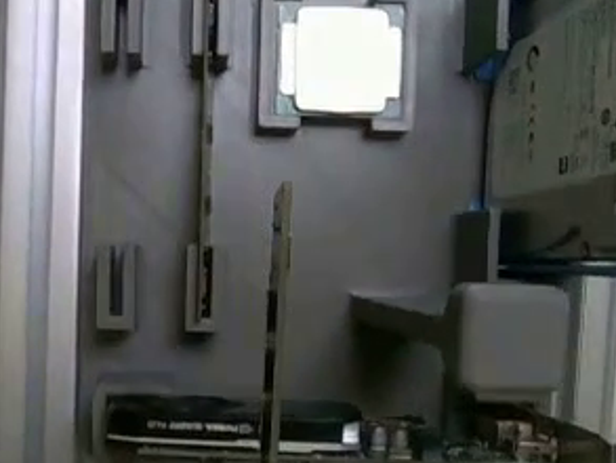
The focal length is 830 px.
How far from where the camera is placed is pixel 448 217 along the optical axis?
1.228ft

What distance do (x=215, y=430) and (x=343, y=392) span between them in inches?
3.70

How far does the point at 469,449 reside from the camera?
0.30 metres

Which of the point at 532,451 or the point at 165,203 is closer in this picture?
the point at 532,451

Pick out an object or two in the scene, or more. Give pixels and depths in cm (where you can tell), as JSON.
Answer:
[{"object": "ram", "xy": [274, 365]}, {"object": "CPU", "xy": [345, 57], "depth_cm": 35.5}]

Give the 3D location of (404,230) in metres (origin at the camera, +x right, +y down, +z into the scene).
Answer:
(0.041, 0.000, 0.370)

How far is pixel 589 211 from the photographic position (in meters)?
0.29

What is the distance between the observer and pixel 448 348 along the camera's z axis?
0.24m

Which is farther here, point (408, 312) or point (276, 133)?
point (276, 133)

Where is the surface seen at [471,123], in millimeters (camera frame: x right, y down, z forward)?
(69, -46, 377)

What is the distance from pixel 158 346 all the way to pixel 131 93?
0.355 ft

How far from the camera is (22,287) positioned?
1.141ft

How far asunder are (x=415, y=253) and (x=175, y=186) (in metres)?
0.11

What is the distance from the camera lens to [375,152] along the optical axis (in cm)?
36.9

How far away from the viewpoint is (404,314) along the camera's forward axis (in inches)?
11.23

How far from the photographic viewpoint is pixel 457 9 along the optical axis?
0.38 m

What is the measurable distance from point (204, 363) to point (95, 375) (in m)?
0.05
